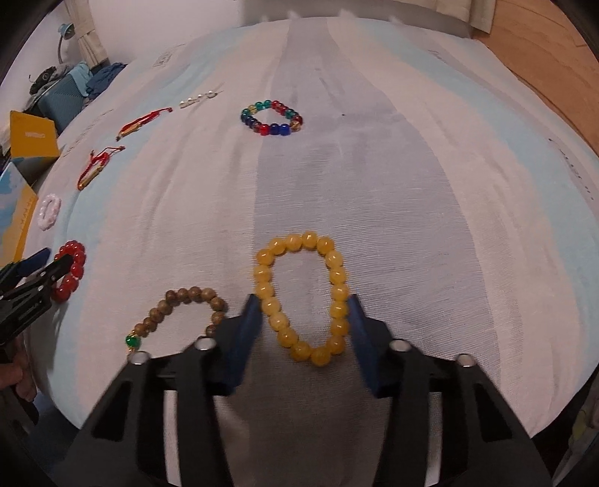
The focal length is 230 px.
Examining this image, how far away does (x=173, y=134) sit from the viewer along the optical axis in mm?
210

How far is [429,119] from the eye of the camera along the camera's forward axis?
20.4cm

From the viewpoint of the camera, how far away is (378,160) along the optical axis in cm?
16.8

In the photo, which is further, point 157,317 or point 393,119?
point 393,119

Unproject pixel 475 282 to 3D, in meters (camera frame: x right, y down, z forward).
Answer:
(0.106, 0.024, 0.115)

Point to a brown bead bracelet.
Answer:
(180, 315)

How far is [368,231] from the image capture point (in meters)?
0.14

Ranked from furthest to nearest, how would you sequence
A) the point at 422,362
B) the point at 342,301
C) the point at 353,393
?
the point at 342,301
the point at 353,393
the point at 422,362

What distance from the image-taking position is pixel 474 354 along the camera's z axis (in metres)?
0.09

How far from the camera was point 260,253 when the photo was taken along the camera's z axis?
130 mm

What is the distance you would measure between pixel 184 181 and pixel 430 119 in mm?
258

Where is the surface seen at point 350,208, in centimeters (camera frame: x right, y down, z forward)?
(2.8, -2.3, 14.5)

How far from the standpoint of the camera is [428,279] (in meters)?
0.12

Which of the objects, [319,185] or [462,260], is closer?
[462,260]

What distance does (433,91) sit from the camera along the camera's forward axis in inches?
10.14

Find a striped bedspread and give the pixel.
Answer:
(412, 187)

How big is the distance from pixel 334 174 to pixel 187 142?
0.15 m

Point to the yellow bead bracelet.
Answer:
(303, 296)

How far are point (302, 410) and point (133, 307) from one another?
0.396 feet

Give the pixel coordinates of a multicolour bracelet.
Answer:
(271, 118)

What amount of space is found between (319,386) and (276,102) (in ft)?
0.83
